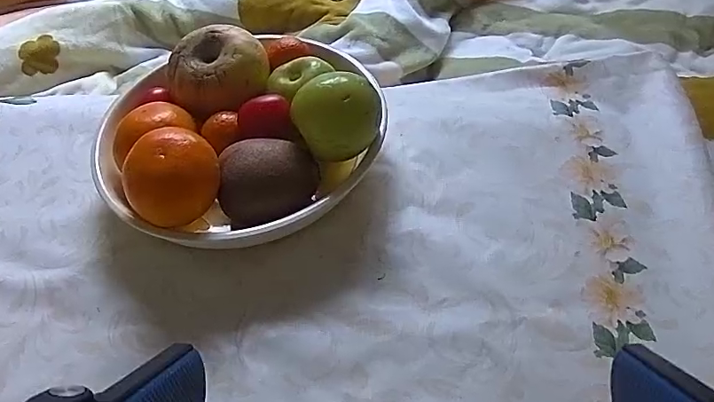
How much jaw opening does the kiwi at (268, 176) require?
59 millimetres
please estimate depth for the kiwi at (268, 176)
381 millimetres
Does the wrinkled brown apple at (218, 67) fit in 40 millimetres of space side to side?
no
What's the depth of the wrinkled brown apple at (218, 67) in this frame?
421 millimetres
